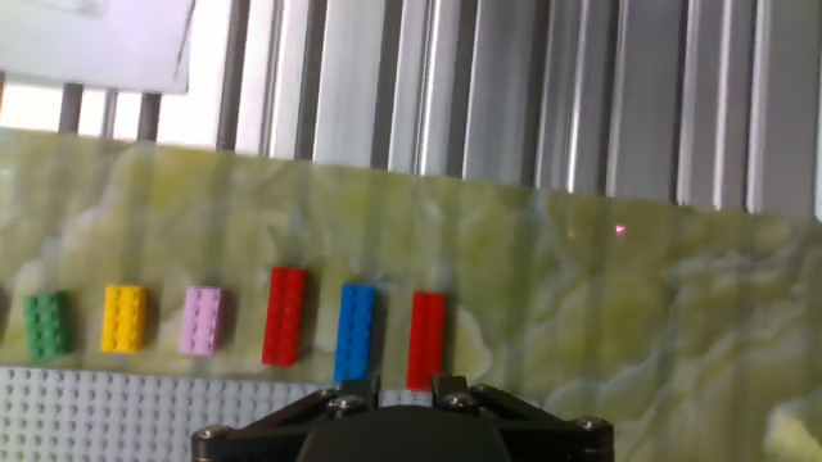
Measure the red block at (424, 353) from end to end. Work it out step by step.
Actual span ≈ 4.6 cm
Edges: (422, 389), (430, 294)
Span in pixels = √((430 − 422)² + (389 − 294)²) = 95 px
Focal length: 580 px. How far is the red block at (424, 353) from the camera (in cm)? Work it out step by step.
Distance = focal length × actual span ÷ span in pixels = 580 × 4.6 ÷ 95 = 28.1 cm
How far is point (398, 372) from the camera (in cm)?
29.2
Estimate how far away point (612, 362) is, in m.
0.297
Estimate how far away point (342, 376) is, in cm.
28.1
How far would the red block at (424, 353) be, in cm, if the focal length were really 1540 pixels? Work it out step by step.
Distance = focal length × actual span ÷ span in pixels = 1540 × 4.6 ÷ 95 = 74.6 cm
